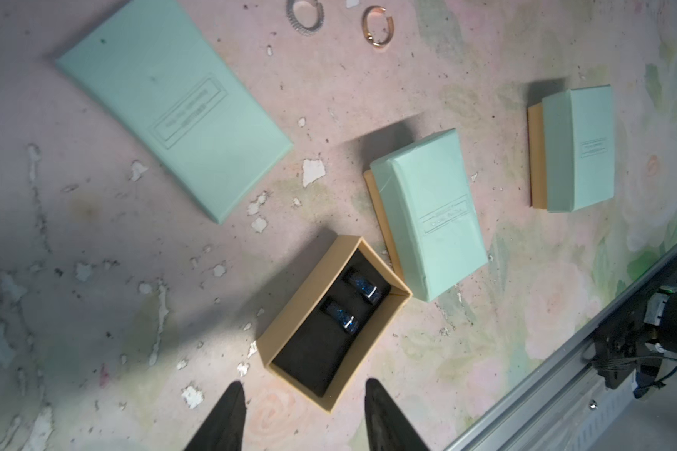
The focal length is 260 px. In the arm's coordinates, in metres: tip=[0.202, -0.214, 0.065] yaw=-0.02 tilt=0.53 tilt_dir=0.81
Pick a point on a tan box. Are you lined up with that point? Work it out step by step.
Tan box: at (308, 296)
Spot straight below the gripper: (278, 341)
Error right in the picture ≈ 0.017 m
Error up in the picture ≈ 0.018 m
Picture right, in the arm's axes = (cos(yaw), sin(yaw)) = (cos(-0.02), sin(-0.02)) = (1.000, -0.020)
Picture up, in the arm's axes = (-sin(yaw), cos(yaw)) = (0.020, 1.000)
Move = error right × picture right + error up × picture up = 0.017 × (1.000, -0.020) + 0.018 × (0.020, 1.000) = (0.017, 0.018) m
New position = tip + move = (0.202, -0.214) + (0.017, 0.018) = (0.219, -0.196) m
Length of the move = √(0.017² + 0.018²) = 0.025 m
Lined up (within 0.02 m)? 0.025 ≥ 0.02, so no
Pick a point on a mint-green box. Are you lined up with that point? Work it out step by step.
Mint-green box: at (421, 179)
Spot straight below the gripper: (278, 341)
Error right in the picture ≈ 0.075 m
Error up in the picture ≈ 0.075 m
Picture right, in the arm's axes = (cos(yaw), sin(yaw)) = (cos(-0.02), sin(-0.02)) = (1.000, -0.020)
Picture up, in the arm's axes = (-sin(yaw), cos(yaw)) = (0.020, 1.000)
Move = error right × picture right + error up × picture up = 0.075 × (1.000, -0.020) + 0.075 × (0.020, 1.000) = (0.076, 0.073) m
New position = tip + move = (0.202, -0.214) + (0.076, 0.073) = (0.278, -0.141) m
Length of the move = √(0.076² + 0.073²) = 0.105 m
Lined up (within 0.02 m)? 0.105 ≥ 0.02, so no
